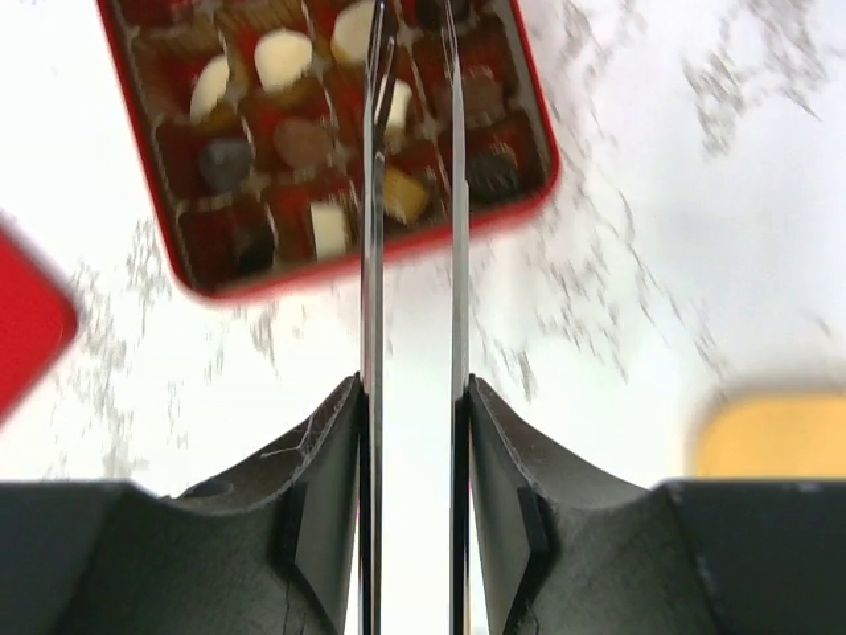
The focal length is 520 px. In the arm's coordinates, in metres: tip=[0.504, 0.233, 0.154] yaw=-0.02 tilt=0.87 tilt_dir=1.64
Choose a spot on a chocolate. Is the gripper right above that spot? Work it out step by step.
Chocolate: at (225, 162)
Where the gripper would land: (441, 357)
Gap right in the image ≈ -0.109 m
Gap up in the image ≈ 0.103 m
Image right, in the arm's axes = (cos(yaw), sin(yaw)) = (cos(-0.02), sin(-0.02)) = (1.000, -0.020)
Image up, in the arm's axes = (-sin(yaw), cos(yaw)) = (0.020, 1.000)
Move = gap right * image right + gap up * image up = -0.109 * (1.000, -0.020) + 0.103 * (0.020, 1.000) = (-0.107, 0.105) m
New position = tip + move = (0.504, 0.233) + (-0.107, 0.105) = (0.397, 0.338) m
Length of the move = sqrt((-0.107)^2 + 0.105^2) = 0.150 m
Lined up (within 0.02 m)? 0.150 >= 0.02, so no
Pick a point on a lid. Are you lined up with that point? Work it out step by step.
Lid: at (36, 314)
Where the gripper would land: (441, 357)
Gap right in the image ≈ -0.242 m
Gap up in the image ≈ 0.025 m
Image right, in the arm's axes = (cos(yaw), sin(yaw)) = (cos(-0.02), sin(-0.02)) = (1.000, -0.020)
Image up, in the arm's axes = (-sin(yaw), cos(yaw)) = (0.020, 1.000)
Move = gap right * image right + gap up * image up = -0.242 * (1.000, -0.020) + 0.025 * (0.020, 1.000) = (-0.241, 0.030) m
New position = tip + move = (0.504, 0.233) + (-0.241, 0.030) = (0.263, 0.263) m
Length of the move = sqrt((-0.241)^2 + 0.030^2) = 0.243 m
Lined up (within 0.02 m)? 0.243 >= 0.02, so no
